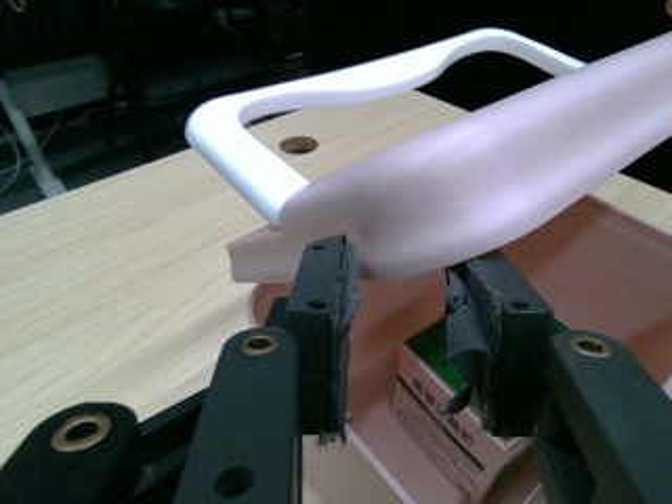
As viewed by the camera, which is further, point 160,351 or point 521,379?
point 160,351

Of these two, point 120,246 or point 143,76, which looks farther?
point 143,76

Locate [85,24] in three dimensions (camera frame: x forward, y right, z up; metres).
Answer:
(1.679, -0.898, 0.819)

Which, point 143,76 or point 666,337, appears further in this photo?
point 143,76

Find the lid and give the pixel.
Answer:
(526, 156)

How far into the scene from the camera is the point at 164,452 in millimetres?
65

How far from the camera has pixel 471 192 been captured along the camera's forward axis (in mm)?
91

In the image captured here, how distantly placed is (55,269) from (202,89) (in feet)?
3.297

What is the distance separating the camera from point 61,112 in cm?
164.7

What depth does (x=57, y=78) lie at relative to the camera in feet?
4.822

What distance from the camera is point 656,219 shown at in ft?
1.489

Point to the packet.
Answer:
[435,414]

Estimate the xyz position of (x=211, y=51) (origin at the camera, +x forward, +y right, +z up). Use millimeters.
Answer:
(1367, -367, 594)

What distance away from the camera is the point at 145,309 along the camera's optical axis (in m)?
0.382

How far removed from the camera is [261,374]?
64mm

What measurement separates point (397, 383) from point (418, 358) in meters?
0.039

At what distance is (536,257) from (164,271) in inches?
12.27

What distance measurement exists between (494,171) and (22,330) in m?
0.399

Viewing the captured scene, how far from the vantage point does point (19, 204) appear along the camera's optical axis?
1556mm
